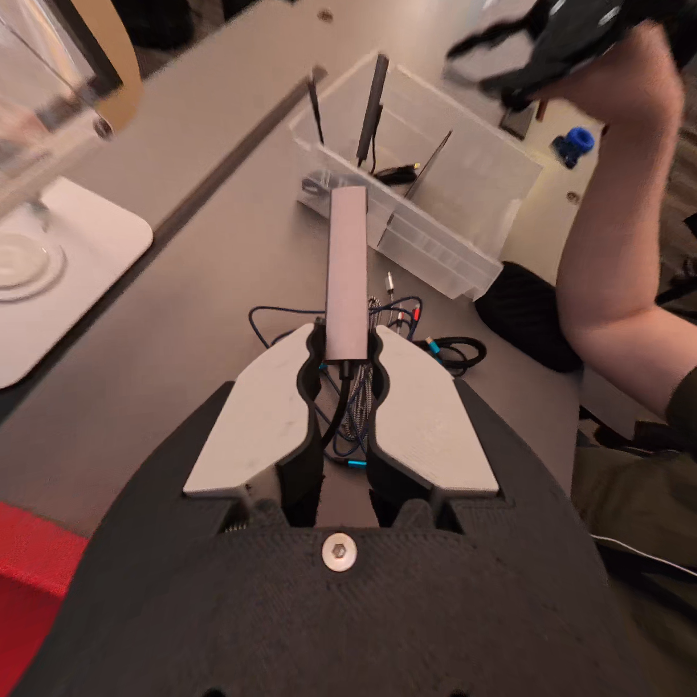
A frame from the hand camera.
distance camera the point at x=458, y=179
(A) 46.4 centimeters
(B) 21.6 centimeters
A

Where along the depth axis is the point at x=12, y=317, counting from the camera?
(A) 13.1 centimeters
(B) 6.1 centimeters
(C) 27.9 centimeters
C

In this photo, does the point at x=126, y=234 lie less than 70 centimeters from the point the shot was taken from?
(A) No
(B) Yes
B

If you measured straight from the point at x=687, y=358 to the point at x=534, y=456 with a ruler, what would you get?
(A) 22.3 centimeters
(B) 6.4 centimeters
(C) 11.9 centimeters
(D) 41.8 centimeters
D

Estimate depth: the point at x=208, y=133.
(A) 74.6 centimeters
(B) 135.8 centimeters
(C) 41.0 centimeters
C

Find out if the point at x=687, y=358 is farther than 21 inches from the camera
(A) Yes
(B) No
B

